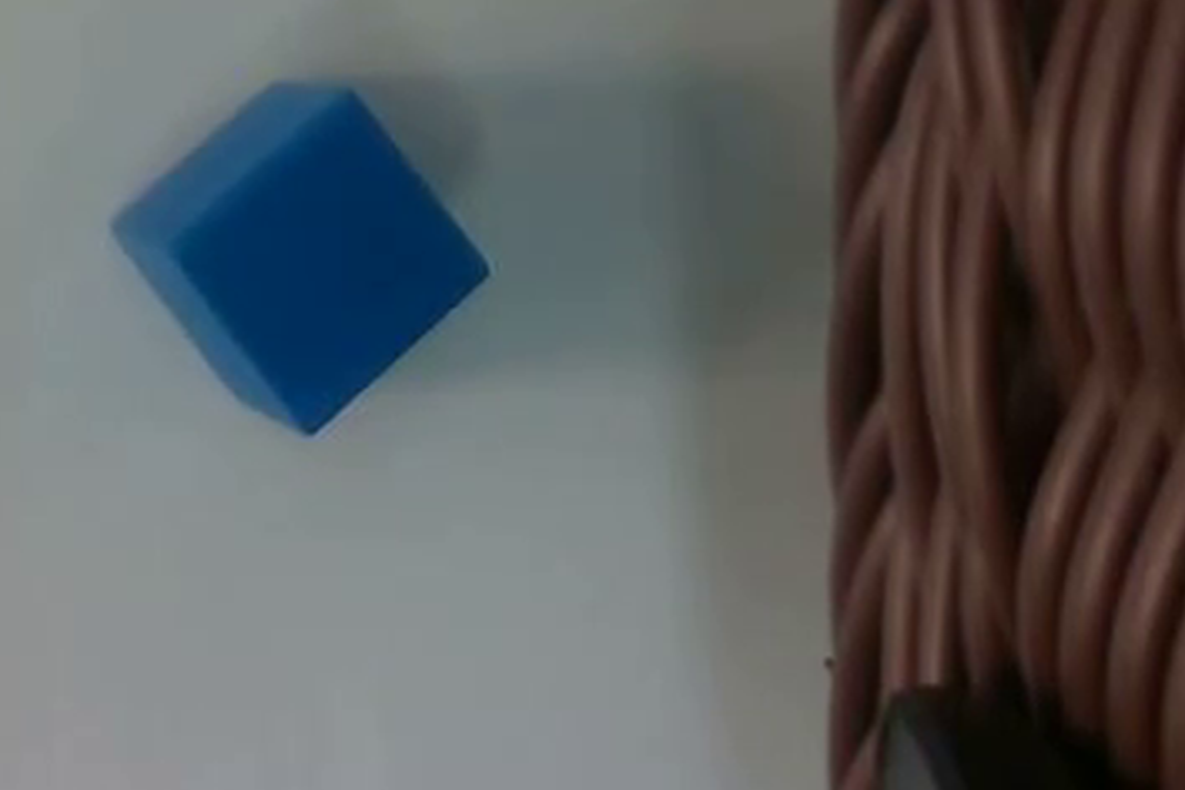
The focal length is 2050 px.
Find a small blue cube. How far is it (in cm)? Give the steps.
Pixel: (306, 259)
Edges: (209, 138), (394, 363)
Apparent size = √((394 − 209)² + (363 − 138)²) = 291 px
Real size ≈ 3.7 cm
Distance from the camera = focal length × real size / apparent size = 2050 × 3.7 / 291 = 26.1 cm
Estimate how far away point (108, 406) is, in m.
0.262
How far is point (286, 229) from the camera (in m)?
0.244
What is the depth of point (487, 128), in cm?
27.5
